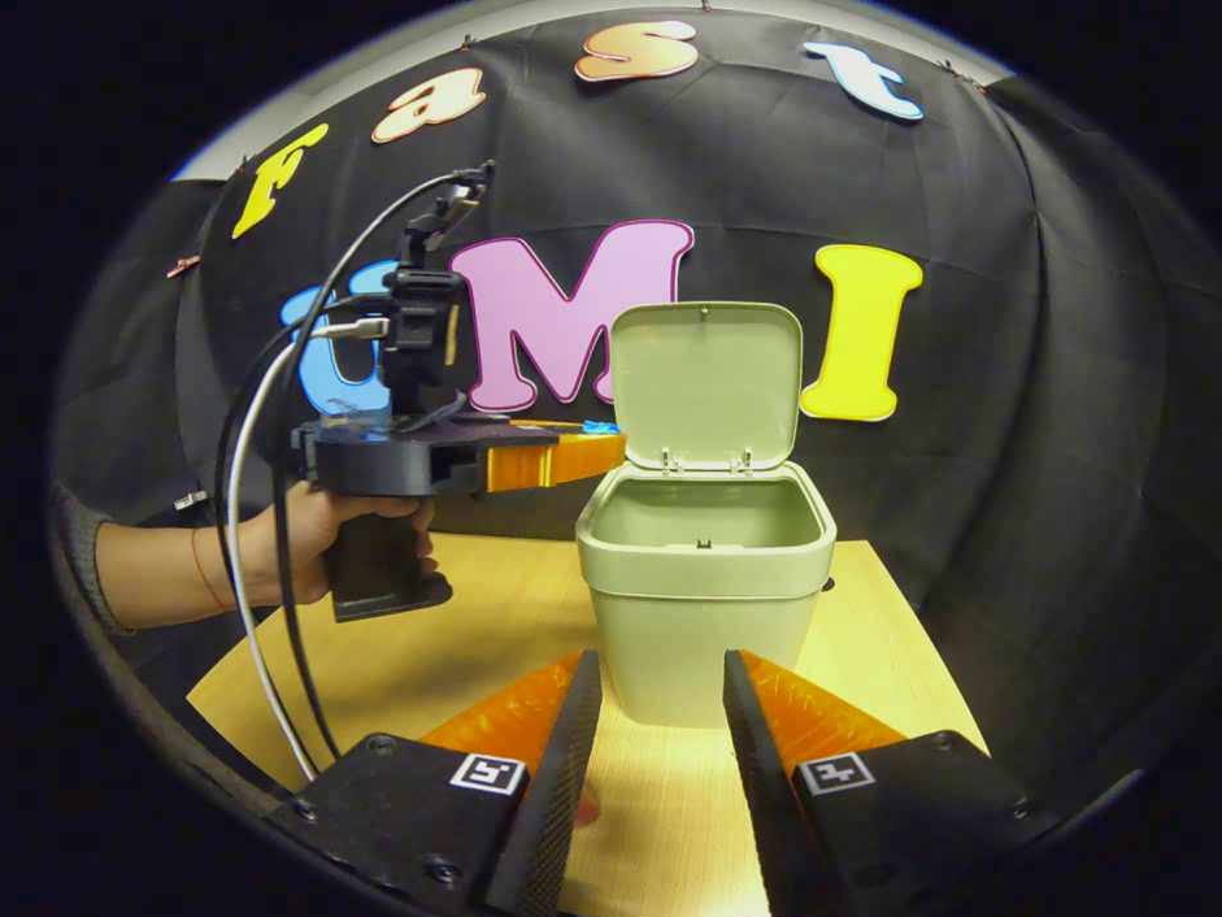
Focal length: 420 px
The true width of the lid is 18.8 centimeters.
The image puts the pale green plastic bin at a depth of 50.6 centimeters.
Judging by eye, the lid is 39.0 centimeters from the camera.
